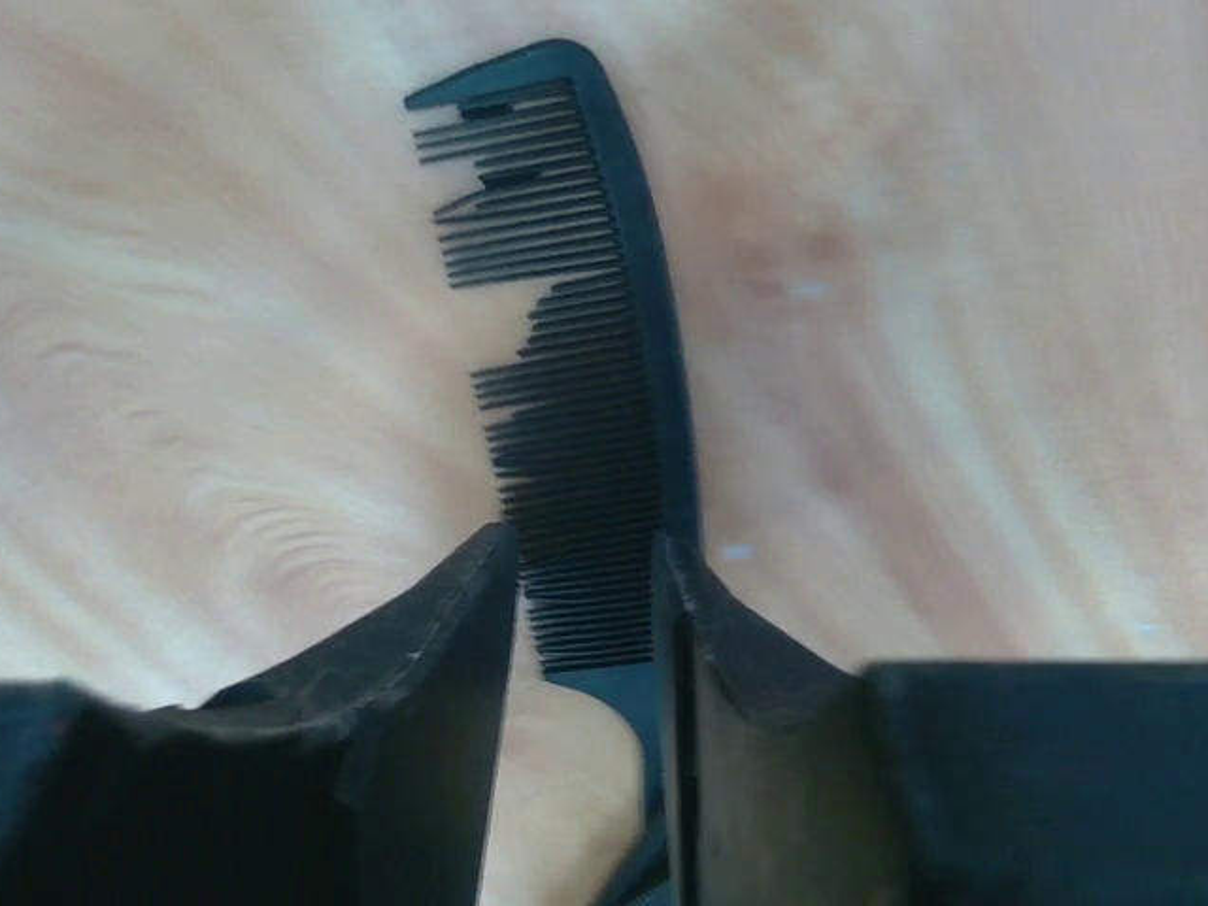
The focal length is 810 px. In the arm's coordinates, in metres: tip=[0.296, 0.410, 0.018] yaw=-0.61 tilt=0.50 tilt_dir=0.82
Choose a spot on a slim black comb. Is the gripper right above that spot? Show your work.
Slim black comb: pixel (589, 444)
Where the gripper would land: (580, 539)
Gap right in the image: about 0.003 m
Gap up in the image: about 0.019 m
Image right, in the arm's axes = (cos(yaw), sin(yaw)) = (cos(-0.61), sin(-0.61)) = (0.820, -0.573)
Image up, in the arm's axes = (-sin(yaw), cos(yaw)) = (0.573, 0.820)
Move = gap right * image right + gap up * image up = 0.003 * (0.820, -0.573) + 0.019 * (0.573, 0.820) = (0.013, 0.014) m
Target = tip + move = (0.296, 0.410) + (0.013, 0.014) = (0.309, 0.424) m
Length of the move = sqrt(0.013^2 + 0.014^2) = 0.019 m
Lined up (within 0.02 m)? 0.019 < 0.02, so yes
